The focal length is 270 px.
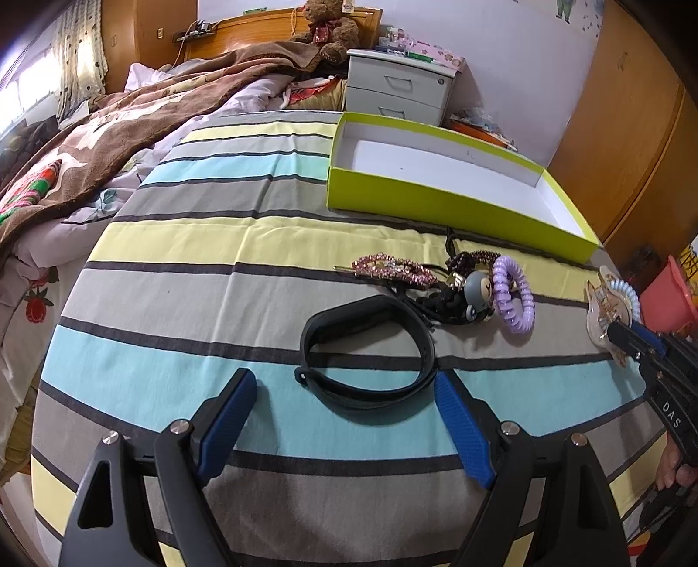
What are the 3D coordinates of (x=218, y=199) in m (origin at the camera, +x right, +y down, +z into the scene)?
(-0.101, -0.081, 0.187)

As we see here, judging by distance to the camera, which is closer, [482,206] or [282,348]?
[282,348]

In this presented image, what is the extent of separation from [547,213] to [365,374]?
0.992 ft

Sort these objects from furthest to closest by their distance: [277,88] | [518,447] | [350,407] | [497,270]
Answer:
[277,88], [497,270], [350,407], [518,447]

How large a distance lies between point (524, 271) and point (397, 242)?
0.359ft

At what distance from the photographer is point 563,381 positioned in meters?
0.130

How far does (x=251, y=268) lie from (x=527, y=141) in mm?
1531

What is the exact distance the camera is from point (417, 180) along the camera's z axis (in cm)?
22.5

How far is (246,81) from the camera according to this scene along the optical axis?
0.535 meters

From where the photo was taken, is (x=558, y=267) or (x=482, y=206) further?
(x=558, y=267)

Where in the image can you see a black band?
[367,353]

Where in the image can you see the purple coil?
(511, 297)

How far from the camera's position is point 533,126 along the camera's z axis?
0.893m

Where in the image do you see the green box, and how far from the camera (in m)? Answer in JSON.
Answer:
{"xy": [436, 205], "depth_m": 0.175}

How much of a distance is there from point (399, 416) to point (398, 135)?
28.3 cm

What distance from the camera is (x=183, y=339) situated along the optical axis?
123mm

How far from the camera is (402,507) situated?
3.53 inches

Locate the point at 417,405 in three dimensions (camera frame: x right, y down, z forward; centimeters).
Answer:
(3.5, 5.0, 11.8)

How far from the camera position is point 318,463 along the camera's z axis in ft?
0.326

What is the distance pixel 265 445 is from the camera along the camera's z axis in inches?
3.97
